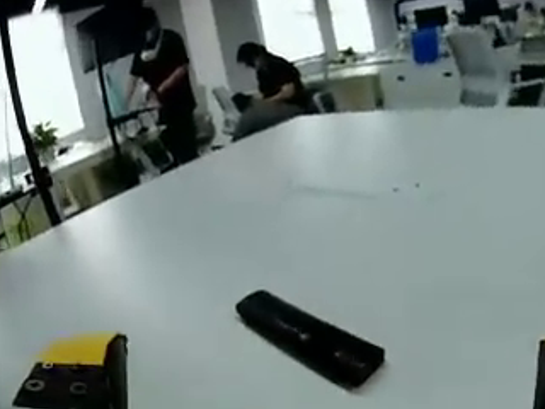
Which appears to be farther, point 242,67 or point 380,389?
point 242,67

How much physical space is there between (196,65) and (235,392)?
4.127m

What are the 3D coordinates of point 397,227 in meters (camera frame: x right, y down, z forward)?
(0.148, 0.029, 0.411)

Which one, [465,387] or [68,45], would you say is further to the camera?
[68,45]

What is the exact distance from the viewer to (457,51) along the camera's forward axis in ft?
5.823

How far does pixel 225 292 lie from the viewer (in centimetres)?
38.1

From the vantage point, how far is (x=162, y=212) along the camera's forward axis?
67.6 cm

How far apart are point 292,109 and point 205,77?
1.812 metres

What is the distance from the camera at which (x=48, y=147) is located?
256.5cm

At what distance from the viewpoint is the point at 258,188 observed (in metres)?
0.665

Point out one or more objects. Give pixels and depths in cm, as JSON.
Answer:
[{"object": "remote", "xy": [309, 339], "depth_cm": 26.9}]

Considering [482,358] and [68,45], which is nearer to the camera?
[482,358]

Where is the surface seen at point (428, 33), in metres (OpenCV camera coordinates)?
(1.408, -1.576, 2.817)

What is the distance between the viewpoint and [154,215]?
66.7 cm

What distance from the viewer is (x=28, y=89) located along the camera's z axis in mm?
3252

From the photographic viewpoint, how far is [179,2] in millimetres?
3642

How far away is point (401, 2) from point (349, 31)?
101.1 cm

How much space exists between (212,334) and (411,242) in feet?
0.752
